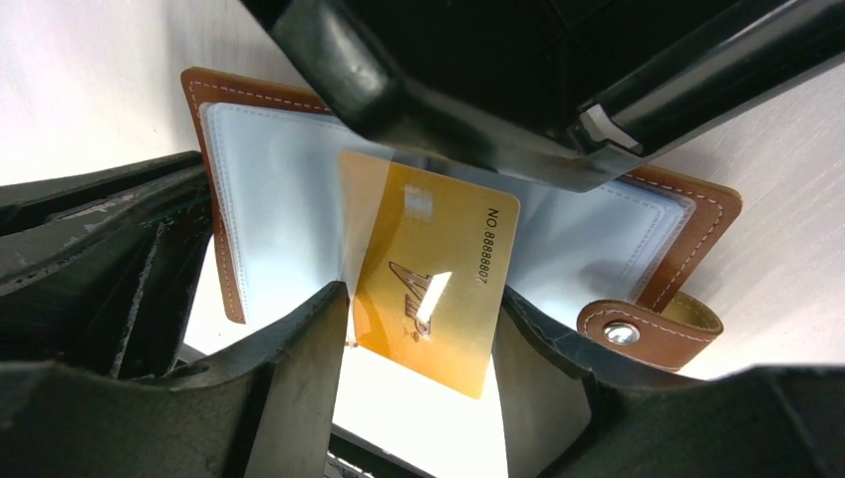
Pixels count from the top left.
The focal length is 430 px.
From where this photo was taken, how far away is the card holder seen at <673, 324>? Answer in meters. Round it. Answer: Roughly 0.12 meters.
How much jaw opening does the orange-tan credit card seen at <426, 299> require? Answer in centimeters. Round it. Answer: Looks like 5 centimeters.
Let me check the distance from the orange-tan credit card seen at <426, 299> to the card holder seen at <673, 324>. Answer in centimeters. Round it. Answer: 7 centimeters or so.
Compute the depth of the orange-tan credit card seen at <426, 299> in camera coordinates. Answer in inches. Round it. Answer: Its depth is about 5 inches.
